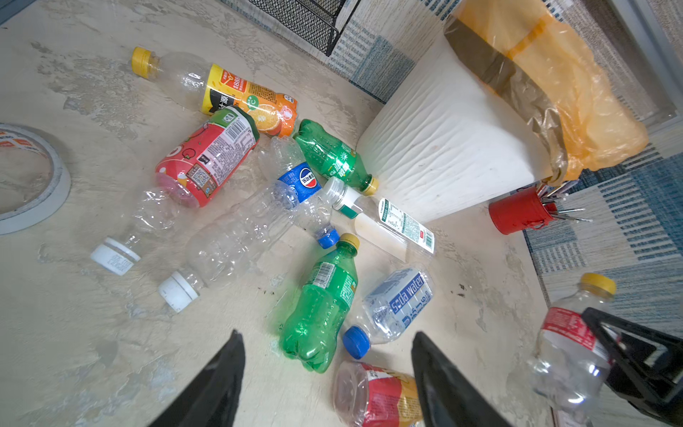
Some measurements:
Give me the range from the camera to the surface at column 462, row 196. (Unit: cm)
35.9

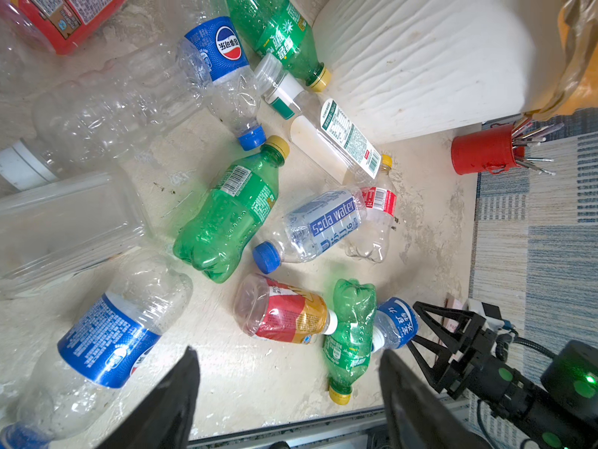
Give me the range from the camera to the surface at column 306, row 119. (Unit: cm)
32.2

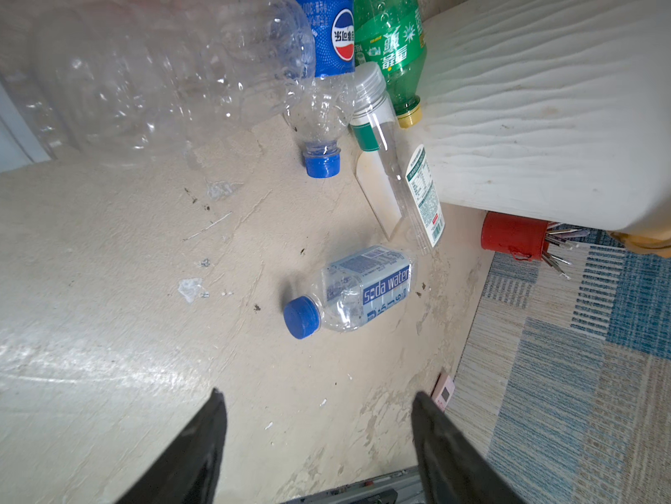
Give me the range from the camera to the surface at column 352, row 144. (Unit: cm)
29.5

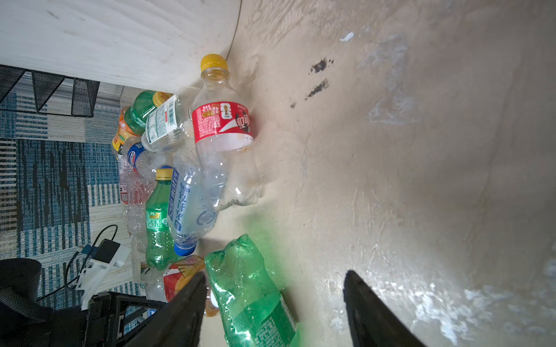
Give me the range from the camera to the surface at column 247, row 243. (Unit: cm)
20.1

